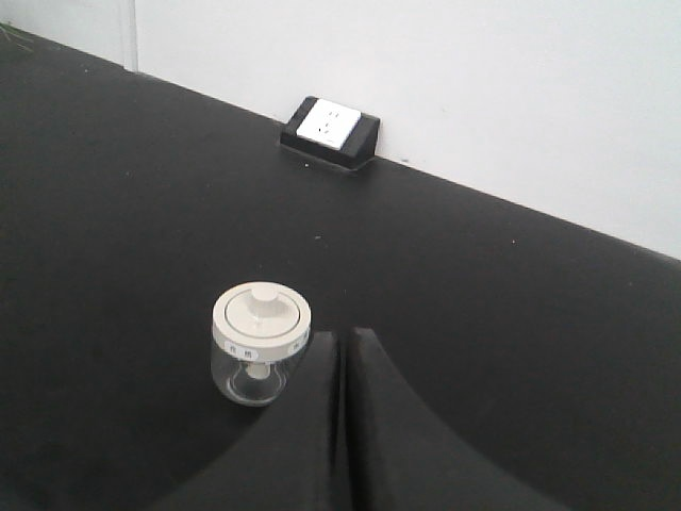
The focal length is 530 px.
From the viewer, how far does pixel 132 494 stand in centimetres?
36.8

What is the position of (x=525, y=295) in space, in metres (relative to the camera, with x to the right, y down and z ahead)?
(0.226, 0.070, 0.636)

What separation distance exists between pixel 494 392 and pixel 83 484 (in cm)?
34.9

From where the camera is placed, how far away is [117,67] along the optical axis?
3.660 ft

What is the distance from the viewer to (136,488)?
14.66 inches

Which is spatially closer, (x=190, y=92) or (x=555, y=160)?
(x=555, y=160)

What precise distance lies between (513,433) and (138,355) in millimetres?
337

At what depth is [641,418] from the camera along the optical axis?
1.632 ft

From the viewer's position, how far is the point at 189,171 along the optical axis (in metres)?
0.778

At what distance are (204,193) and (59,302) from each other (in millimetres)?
265

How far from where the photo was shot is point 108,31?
1.111m

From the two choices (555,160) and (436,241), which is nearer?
(436,241)

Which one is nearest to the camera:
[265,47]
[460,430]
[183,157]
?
[460,430]

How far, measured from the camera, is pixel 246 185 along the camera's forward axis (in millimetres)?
766

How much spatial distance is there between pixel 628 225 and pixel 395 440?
821 millimetres

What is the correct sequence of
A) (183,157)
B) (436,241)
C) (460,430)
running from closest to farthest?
1. (460,430)
2. (436,241)
3. (183,157)

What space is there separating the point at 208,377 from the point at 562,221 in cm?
59.2

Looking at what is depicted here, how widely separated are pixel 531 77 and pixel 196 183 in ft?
1.636

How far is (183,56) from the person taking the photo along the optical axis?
1046mm

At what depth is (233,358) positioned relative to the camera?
0.404 m

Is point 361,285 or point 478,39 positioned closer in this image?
point 361,285

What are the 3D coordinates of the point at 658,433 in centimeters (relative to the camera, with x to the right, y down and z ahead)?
(29.3, 18.0, 48.4)

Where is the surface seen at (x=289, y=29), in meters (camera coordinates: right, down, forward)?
(-0.081, -0.356, 0.906)
